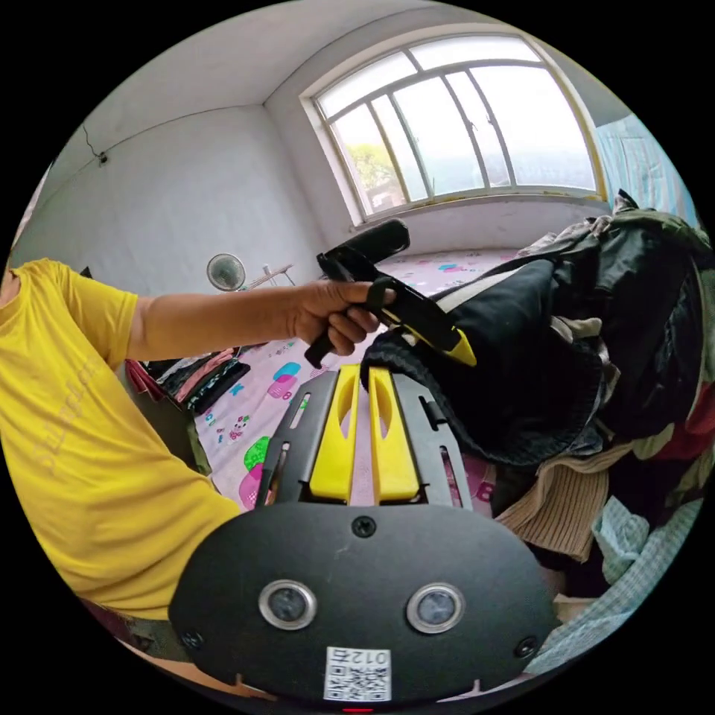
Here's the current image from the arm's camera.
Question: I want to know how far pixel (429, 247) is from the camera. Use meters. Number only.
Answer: 2.025

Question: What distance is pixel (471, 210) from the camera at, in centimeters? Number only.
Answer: 147.7

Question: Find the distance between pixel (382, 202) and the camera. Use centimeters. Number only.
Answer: 212.6

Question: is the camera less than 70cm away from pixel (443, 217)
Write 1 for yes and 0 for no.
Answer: 0

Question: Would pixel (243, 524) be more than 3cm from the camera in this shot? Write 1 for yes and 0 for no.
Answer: 1

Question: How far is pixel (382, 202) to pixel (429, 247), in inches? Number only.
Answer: 34.4

